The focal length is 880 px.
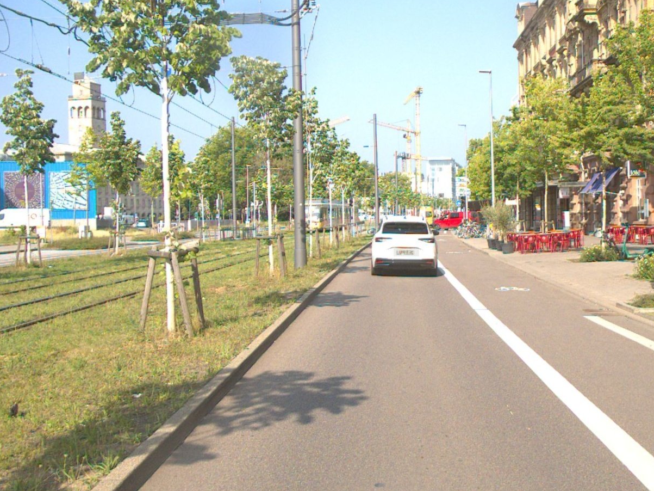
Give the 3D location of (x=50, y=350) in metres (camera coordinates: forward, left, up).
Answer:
(10.54, 3.19, -1.15)

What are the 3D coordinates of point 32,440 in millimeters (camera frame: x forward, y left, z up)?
(5958, 1912, -1205)

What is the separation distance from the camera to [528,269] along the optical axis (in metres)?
25.7

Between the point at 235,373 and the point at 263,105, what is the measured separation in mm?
13841

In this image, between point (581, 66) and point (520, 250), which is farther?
point (581, 66)

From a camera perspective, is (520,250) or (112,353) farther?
(520,250)

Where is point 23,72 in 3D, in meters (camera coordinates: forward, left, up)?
(31.54, 10.54, 5.75)

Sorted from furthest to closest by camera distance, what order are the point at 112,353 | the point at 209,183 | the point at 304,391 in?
the point at 209,183
the point at 112,353
the point at 304,391

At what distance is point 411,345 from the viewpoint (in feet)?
35.2

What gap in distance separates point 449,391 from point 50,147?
26071 millimetres

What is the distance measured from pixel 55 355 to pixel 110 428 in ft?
15.0

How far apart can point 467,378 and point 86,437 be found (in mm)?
3881

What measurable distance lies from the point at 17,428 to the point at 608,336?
790cm

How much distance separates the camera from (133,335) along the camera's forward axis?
1125 centimetres

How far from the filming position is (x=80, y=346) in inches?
435

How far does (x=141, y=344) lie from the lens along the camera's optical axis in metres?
10.4

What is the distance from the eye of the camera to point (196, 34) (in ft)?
35.7

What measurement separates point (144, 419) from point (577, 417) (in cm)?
327

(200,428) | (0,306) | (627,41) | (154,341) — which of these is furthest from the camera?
(627,41)

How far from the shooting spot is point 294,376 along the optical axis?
28.3ft

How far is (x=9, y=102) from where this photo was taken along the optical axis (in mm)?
31186

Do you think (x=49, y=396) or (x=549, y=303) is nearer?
(x=49, y=396)

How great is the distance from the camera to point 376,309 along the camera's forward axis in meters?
14.9
